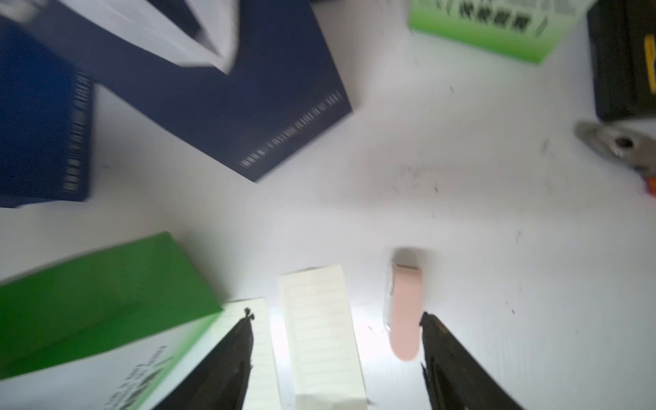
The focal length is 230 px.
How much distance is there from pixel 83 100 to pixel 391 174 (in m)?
0.42

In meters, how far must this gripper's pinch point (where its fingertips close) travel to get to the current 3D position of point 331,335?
0.15

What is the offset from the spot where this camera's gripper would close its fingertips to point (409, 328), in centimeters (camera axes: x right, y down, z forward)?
(6.7, 5.5, 10.9)

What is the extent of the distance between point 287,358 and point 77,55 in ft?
0.88

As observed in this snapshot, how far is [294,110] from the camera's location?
0.21 m

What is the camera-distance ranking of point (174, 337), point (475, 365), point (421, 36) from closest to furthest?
point (475, 365)
point (174, 337)
point (421, 36)

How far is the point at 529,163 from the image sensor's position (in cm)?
20.7

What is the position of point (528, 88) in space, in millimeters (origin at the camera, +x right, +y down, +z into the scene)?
(180, -96, 211)

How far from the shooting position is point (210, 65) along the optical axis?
156 mm

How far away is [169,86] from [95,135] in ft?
0.92

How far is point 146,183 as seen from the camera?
294 millimetres

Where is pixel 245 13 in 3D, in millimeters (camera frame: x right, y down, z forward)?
(-55, -108, 142)

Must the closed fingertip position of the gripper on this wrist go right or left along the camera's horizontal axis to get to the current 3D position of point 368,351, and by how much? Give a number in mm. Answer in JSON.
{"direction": "right", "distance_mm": 33}

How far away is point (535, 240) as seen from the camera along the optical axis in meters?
0.20

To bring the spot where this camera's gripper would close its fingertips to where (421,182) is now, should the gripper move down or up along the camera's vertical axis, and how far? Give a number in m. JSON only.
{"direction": "up", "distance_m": 0.067}

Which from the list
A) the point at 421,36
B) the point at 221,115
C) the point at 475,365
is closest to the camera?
the point at 475,365

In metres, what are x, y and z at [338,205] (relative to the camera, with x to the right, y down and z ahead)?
(0.006, 0.004, 0.240)

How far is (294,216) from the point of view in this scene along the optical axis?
0.25m

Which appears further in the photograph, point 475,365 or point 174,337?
point 174,337

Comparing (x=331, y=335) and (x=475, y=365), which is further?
(x=331, y=335)

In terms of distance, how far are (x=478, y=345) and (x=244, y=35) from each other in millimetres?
296

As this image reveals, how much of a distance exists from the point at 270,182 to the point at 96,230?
0.26 metres

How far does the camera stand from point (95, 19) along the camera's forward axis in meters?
0.12

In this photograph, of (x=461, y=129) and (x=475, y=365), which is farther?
(x=461, y=129)

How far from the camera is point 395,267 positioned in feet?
0.71

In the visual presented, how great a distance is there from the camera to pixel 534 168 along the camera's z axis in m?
0.21
